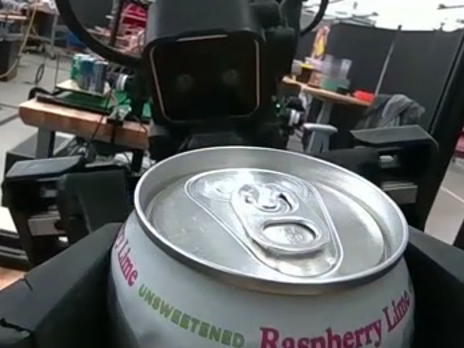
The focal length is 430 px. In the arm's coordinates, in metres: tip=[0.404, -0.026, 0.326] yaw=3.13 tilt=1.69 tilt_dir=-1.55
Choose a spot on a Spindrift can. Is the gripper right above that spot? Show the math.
Spindrift can: at (262, 290)
Spot straight below the gripper: (253, 244)
Gap right in the image ≈ -0.004 m
Gap up in the image ≈ -0.037 m
Image right, in the arm's axes = (cos(yaw), sin(yaw)) = (cos(3.13), sin(3.13)) = (-1.000, 0.012)
Image up, in the arm's axes = (-sin(yaw), cos(yaw)) = (-0.012, -1.000)
Move = gap right × image right + gap up × image up = -0.004 × (-1.000, 0.012) + (-0.037) × (-0.012, -1.000) = (0.004, 0.037) m
Goal = tip + move = (0.404, -0.026) + (0.004, 0.037) = (0.408, 0.011) m
Length of the move = √(0.004² + 0.037²) = 0.037 m
Lined up (within 0.02 m)? 0.037 ≥ 0.02, so no
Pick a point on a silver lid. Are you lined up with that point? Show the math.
Silver lid: at (262, 216)
Spot straight below the gripper: (253, 244)
Gap right in the image ≈ -0.003 m
Gap up in the image ≈ -0.018 m (measured in the arm's xy plane; from this camera angle, the point appears above the landing spot)
Image right, in the arm's axes = (cos(yaw), sin(yaw)) = (cos(3.13), sin(3.13)) = (-1.000, 0.012)
Image up, in the arm's axes = (-sin(yaw), cos(yaw)) = (-0.012, -1.000)
Move = gap right × image right + gap up × image up = -0.003 × (-1.000, 0.012) + (-0.018) × (-0.012, -1.000) = (0.003, 0.018) m
Goal = tip + move = (0.404, -0.026) + (0.003, 0.018) = (0.407, -0.008) m
Length of the move = √(0.003² + 0.018²) = 0.018 m
Lined up (within 0.02 m)? 0.018 < 0.02, so yes
